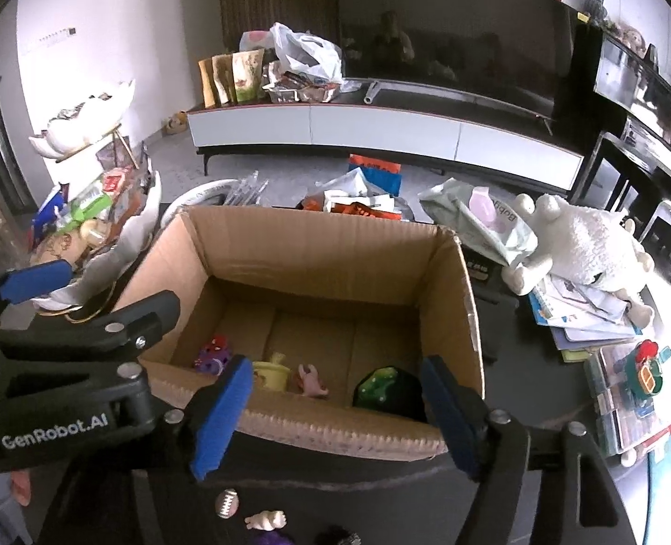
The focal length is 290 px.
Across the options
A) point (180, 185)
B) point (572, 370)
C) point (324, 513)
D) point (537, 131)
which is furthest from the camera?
point (180, 185)

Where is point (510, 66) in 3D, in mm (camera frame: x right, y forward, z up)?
(856, 950, 1031)

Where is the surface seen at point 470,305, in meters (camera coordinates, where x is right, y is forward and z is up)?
(0.081, 0.158, -0.019)

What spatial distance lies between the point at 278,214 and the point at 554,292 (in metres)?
0.366

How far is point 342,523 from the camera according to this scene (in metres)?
0.183

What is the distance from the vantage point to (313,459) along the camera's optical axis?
0.743 ft

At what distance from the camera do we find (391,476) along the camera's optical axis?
0.701 ft

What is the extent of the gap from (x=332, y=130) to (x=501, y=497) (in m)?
1.289

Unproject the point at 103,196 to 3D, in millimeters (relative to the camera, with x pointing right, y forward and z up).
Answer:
(-314, 286, 105)

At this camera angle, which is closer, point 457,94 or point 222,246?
point 222,246

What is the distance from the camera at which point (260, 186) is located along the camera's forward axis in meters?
0.353

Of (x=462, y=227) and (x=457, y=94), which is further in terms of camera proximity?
(x=457, y=94)

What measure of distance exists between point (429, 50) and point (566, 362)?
144.0cm

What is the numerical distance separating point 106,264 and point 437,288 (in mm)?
351

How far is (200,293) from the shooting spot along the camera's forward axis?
259 millimetres

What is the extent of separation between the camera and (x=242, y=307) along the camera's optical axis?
313 mm

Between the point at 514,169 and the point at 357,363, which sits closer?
the point at 357,363

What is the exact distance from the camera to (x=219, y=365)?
254mm

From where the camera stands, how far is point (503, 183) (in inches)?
44.34

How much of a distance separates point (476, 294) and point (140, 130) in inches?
106.04

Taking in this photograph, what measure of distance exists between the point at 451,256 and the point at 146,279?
0.753 ft

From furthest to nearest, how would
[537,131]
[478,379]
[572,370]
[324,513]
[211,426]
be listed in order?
[537,131], [572,370], [324,513], [478,379], [211,426]

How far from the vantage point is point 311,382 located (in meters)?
0.256
